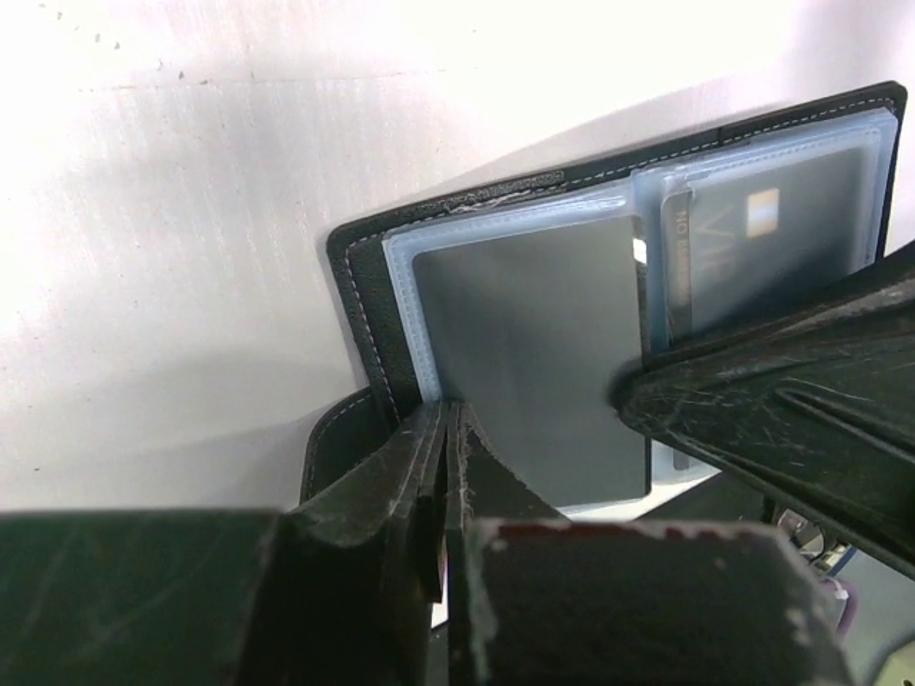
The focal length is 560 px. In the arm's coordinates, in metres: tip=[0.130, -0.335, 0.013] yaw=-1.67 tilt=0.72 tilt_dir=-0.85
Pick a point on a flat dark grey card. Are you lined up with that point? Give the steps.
Flat dark grey card: pixel (528, 343)
Going straight down, the gripper lands at: (437, 401)
Offset right in the image ~ 0.017 m
Offset up in the image ~ 0.019 m
Image right, in the arm's axes = (cos(yaw), sin(yaw)) = (cos(-1.67), sin(-1.67)) = (-0.099, -0.995)
Image up, in the arm's axes = (-sin(yaw), cos(yaw)) = (0.995, -0.099)
Move = offset right * image right + offset up * image up = 0.017 * (-0.099, -0.995) + 0.019 * (0.995, -0.099) = (0.017, -0.019) m
New position = tip + move = (0.130, -0.335) + (0.017, -0.019) = (0.147, -0.354) m
Distance to move = sqrt(0.017**2 + (-0.019)**2) = 0.025 m
Lined up (within 0.02 m)? 0.025 >= 0.02, so no
